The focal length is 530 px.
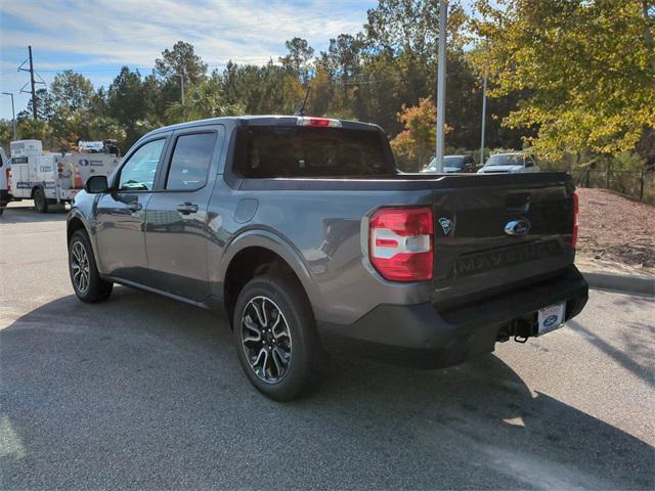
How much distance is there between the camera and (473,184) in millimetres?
2969

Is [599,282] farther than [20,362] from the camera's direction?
Yes

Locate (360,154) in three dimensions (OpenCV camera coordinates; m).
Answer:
(0.30, -0.81, 4.76)

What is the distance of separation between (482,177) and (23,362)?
3.78 metres

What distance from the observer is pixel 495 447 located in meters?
2.94

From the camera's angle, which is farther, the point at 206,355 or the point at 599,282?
the point at 599,282

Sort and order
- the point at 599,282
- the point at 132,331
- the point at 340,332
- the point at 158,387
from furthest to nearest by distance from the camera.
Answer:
1. the point at 599,282
2. the point at 132,331
3. the point at 158,387
4. the point at 340,332

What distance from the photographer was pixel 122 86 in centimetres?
6300

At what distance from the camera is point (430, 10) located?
62500mm

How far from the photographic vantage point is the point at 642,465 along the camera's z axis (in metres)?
2.76

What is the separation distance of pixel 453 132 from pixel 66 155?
44967 millimetres

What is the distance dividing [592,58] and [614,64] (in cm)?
36

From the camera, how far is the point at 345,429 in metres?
3.17

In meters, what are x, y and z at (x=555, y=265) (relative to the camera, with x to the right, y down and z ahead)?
(1.56, 0.14, 3.63)

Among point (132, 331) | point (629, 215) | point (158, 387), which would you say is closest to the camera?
point (158, 387)

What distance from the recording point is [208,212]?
3.92 meters

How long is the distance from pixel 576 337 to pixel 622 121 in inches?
236

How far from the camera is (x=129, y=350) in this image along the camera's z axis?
4484 millimetres

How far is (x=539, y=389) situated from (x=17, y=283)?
21.3 feet

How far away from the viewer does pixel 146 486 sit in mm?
2602

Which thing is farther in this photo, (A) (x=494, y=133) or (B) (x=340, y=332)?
(A) (x=494, y=133)

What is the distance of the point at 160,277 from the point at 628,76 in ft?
23.9

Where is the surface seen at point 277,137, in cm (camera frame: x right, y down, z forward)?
(-39, -86, 420)
